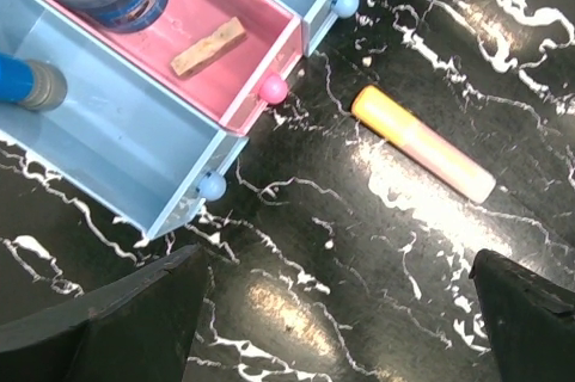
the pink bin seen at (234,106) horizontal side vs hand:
left
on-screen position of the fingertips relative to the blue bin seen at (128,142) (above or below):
below
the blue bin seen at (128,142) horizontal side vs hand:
left
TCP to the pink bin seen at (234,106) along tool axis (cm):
12.5
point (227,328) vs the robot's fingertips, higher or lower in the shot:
lower
